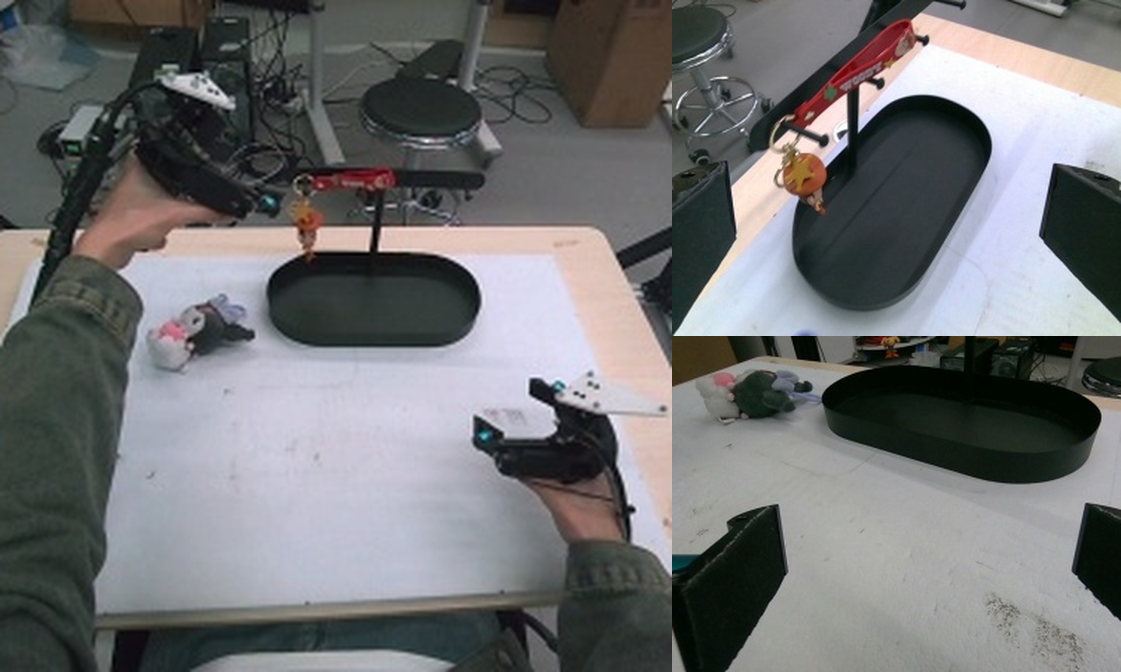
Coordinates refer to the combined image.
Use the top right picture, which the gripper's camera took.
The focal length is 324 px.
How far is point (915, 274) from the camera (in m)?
0.33
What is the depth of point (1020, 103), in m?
0.47
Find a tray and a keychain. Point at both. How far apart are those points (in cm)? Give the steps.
Tray: at (910, 202), depth ≈ 38.2 cm
Keychain: at (851, 72), depth ≈ 22.4 cm
Gap across the image ≈ 13.2 cm
Depth gap = 38.2 - 22.4 = 15.8 cm
Distance = √(gap across the image² + depth gap²) = √(13.2² + 15.8²) = 20.6 cm
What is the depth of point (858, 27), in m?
1.70
